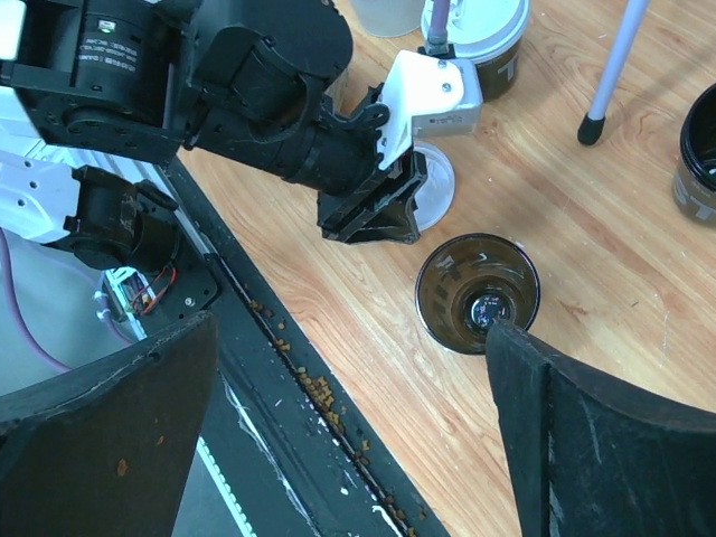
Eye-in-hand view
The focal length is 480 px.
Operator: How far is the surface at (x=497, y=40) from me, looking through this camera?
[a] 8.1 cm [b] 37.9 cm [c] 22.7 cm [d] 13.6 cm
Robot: b
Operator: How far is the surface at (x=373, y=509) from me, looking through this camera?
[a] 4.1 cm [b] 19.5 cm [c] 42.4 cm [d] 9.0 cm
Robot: c
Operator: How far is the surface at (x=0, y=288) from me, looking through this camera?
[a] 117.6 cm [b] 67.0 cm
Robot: b
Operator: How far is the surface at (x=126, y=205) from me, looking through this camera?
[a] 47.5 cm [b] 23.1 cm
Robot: a
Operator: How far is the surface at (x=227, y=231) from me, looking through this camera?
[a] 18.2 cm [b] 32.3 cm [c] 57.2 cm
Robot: c
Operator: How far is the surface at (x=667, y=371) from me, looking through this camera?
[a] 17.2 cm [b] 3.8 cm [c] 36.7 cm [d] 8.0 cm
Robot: c
